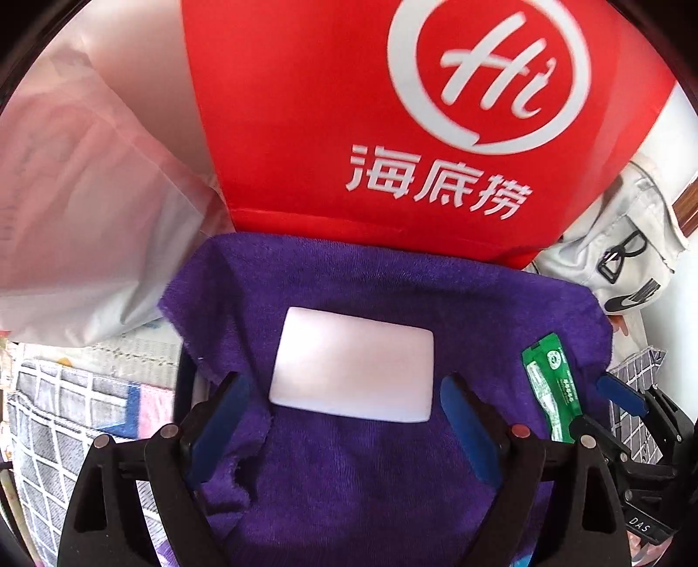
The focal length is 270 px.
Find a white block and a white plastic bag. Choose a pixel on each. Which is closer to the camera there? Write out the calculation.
White block: at (338, 365), depth ≈ 12.9 cm
White plastic bag: at (120, 254), depth ≈ 9.9 cm
Depths: 9.9 < 12.9
Closer to the camera: white plastic bag
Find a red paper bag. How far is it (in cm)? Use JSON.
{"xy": [466, 128], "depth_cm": 8.3}
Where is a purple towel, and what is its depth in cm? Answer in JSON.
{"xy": [333, 491], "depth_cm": 12.7}
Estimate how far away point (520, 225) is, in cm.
13.4
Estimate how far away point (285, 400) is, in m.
0.120
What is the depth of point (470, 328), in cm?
17.9
